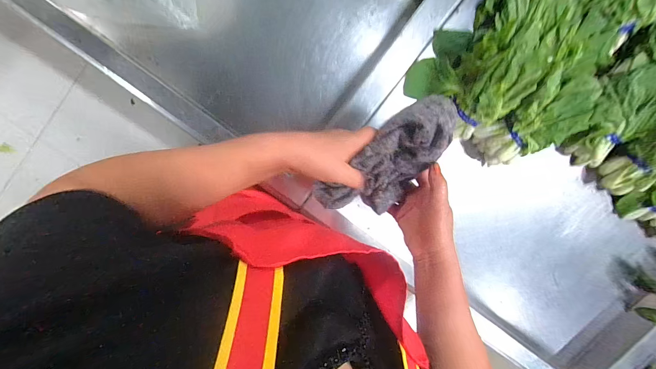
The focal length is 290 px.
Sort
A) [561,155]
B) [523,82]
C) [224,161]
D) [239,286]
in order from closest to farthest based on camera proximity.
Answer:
[239,286] < [224,161] < [523,82] < [561,155]

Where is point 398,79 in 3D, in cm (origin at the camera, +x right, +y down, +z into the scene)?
(13.4, -20.0, 55.2)

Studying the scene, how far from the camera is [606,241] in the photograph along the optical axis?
715 mm

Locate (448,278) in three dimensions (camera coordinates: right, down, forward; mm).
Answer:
(156, 121, 374)

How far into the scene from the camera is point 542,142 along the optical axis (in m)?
0.554

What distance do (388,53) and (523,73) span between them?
0.226 meters

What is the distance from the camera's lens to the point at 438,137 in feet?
1.156

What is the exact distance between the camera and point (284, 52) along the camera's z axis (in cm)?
60.0

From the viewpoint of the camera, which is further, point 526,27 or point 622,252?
point 622,252

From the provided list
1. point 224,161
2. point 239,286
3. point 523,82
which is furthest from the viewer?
point 523,82

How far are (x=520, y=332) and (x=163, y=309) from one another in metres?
0.857

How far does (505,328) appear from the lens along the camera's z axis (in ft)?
2.490

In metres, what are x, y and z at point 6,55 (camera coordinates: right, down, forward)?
(-1.336, -0.539, 1.206)

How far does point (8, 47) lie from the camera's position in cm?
120.0

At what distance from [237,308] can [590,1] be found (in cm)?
74.5

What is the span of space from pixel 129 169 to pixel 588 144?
0.804m

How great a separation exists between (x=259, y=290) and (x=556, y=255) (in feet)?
2.670

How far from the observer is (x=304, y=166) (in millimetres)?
323

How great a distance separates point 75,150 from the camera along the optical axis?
1228 millimetres

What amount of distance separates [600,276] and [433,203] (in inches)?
27.74

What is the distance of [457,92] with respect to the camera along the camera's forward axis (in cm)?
51.8

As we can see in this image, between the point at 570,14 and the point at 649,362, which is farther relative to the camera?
the point at 649,362

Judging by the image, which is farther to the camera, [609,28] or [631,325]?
[631,325]
